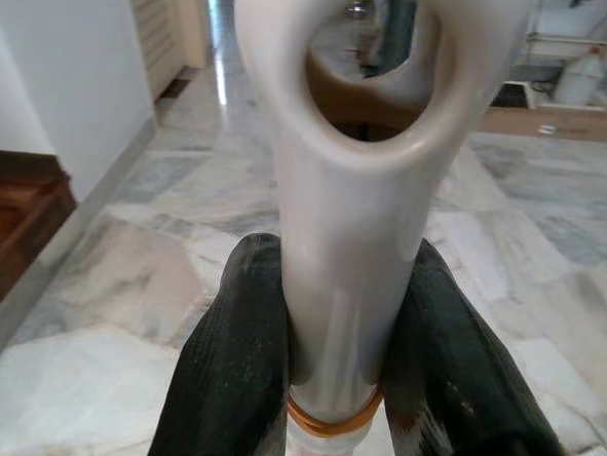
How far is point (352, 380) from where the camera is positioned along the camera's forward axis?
0.264ft

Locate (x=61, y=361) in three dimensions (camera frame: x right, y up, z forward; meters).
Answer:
(-0.518, -0.285, 0.888)

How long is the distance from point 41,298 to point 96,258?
16.0 centimetres

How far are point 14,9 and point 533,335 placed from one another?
1347 mm

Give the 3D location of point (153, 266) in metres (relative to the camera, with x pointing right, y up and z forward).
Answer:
(-0.392, -0.101, 1.094)

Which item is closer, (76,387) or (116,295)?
(76,387)

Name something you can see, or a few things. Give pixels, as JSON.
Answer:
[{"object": "white broom handle", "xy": [356, 239]}]

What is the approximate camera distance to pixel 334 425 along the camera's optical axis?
0.294 feet

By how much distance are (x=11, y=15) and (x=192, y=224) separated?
0.63 m

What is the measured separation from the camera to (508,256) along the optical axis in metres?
1.17

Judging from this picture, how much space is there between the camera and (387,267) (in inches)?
2.43

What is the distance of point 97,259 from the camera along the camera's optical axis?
110.7cm

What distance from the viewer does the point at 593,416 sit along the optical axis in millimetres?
844

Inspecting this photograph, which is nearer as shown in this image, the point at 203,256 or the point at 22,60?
the point at 22,60

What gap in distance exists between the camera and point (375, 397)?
0.09 m

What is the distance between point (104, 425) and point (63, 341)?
22.8 centimetres

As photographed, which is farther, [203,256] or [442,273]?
[203,256]

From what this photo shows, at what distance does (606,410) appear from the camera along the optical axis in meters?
0.85
